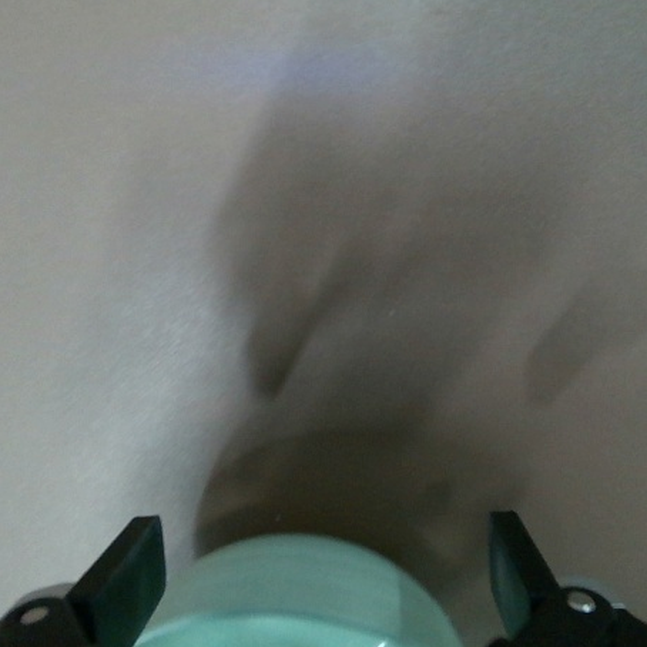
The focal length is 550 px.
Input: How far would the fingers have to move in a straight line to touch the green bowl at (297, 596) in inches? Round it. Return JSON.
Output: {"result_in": 1}
